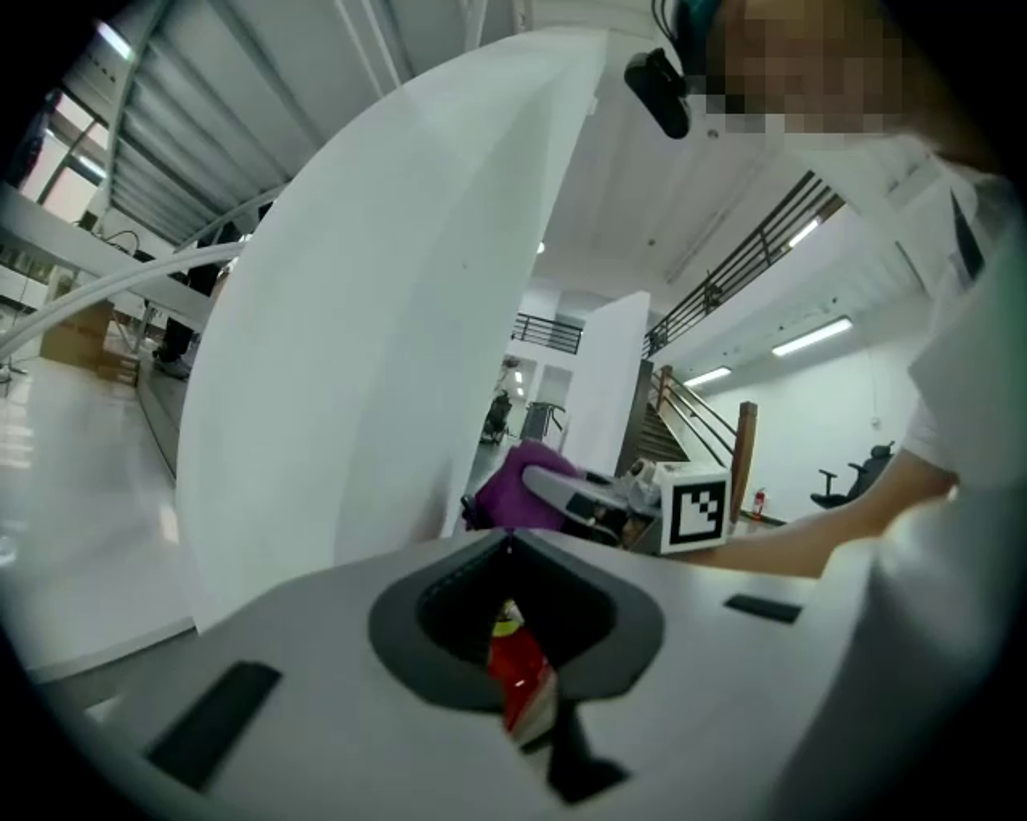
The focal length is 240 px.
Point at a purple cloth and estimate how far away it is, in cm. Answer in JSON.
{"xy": [504, 497], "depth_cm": 22.6}
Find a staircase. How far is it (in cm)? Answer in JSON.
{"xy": [658, 446], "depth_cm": 263.6}
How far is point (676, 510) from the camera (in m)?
0.165
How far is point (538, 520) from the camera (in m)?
0.221
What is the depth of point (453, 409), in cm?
19.8
